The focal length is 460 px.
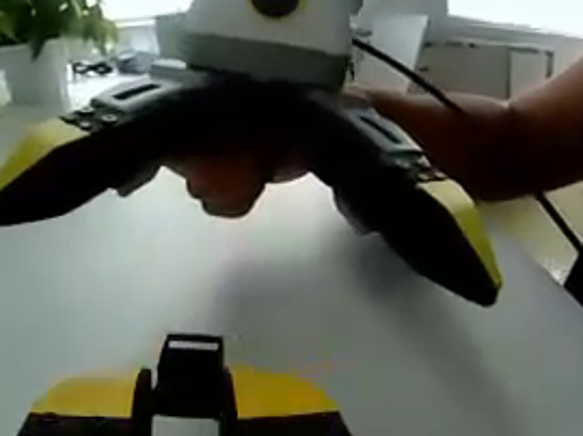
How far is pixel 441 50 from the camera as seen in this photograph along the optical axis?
2.300 meters

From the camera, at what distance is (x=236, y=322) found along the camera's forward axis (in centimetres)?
23.9

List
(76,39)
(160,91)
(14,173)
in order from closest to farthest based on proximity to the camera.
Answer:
(14,173) → (160,91) → (76,39)

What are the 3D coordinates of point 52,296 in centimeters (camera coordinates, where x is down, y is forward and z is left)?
(5.1, 24.4, 13.8)

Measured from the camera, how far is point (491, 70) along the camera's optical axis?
236.1 centimetres

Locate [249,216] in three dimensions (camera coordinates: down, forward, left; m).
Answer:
(-0.001, 0.356, 0.033)

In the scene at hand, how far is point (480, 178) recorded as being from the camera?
1.224 ft

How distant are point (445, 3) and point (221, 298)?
247.7cm

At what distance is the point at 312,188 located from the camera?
0.408m

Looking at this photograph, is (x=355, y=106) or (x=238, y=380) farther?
(x=355, y=106)

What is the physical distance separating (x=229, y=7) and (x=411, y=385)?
0.191 metres

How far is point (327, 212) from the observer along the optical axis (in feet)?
1.206

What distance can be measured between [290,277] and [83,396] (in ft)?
0.652

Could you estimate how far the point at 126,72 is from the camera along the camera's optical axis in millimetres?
1202

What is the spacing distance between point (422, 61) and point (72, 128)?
8.017ft

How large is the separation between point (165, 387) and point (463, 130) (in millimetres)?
311

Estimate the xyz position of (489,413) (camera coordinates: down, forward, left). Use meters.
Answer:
(0.088, 0.180, -0.093)

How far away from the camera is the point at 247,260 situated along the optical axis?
0.298 m

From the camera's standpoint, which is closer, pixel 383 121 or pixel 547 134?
pixel 383 121

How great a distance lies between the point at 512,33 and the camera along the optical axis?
2.271m

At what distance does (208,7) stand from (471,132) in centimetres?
25.0

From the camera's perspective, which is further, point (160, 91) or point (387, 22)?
point (387, 22)

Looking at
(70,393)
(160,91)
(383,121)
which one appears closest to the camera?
(70,393)
